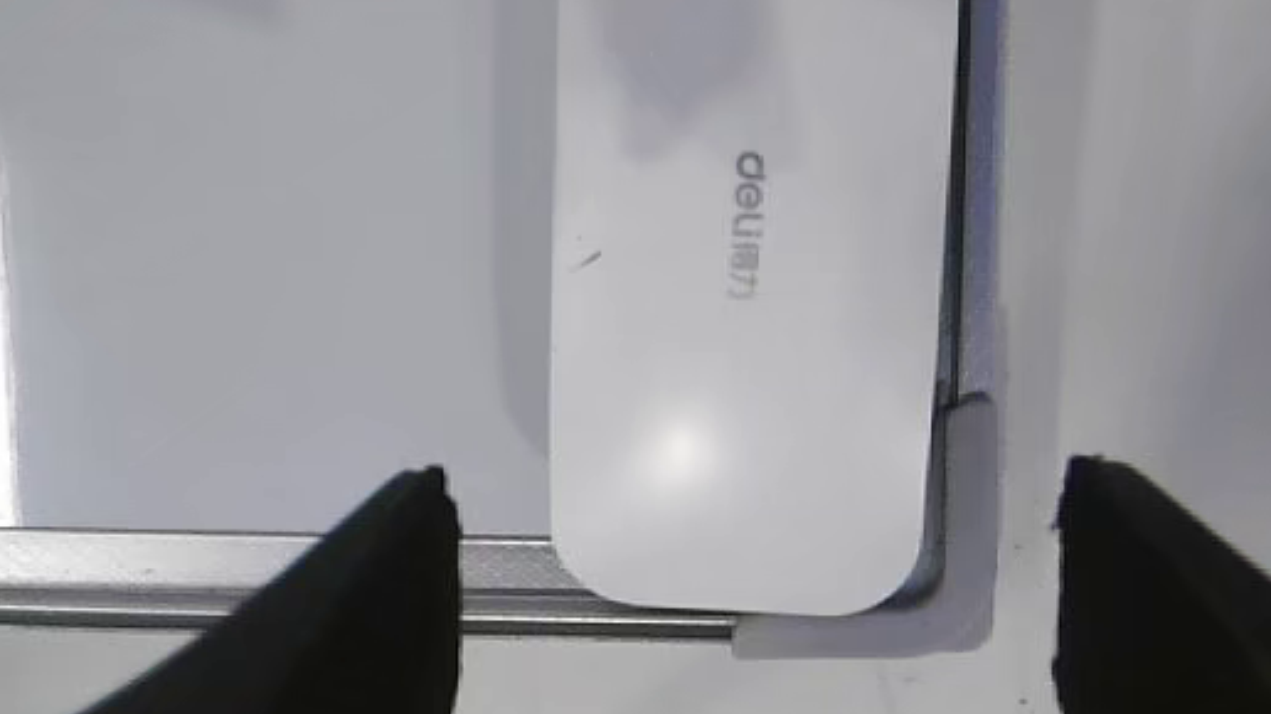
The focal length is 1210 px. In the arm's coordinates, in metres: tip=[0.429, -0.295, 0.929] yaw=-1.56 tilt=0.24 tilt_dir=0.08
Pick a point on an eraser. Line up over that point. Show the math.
Eraser: at (754, 198)
Spot straight below the gripper: (751, 368)
Gap right in the picture ≈ 0.000 m
Gap up in the picture ≈ 0.027 m
Picture right, in the arm's axes = (cos(yaw), sin(yaw)) = (cos(-1.56), sin(-1.56)) = (0.011, -1.000)
Picture up, in the arm's axes = (-sin(yaw), cos(yaw)) = (1.000, 0.011)
Move = gap right * picture right + gap up * picture up = 0.000 * (0.011, -1.000) + 0.027 * (1.000, 0.011) = (0.027, 0.000) m
Goal = tip + move = (0.429, -0.295) + (0.027, 0.000) = (0.456, -0.295) m
Distance to move = sqrt(0.027^2 + 0.000^2) = 0.027 m
Lined up before the move (within 0.02 m)? 0.027 >= 0.02, so no
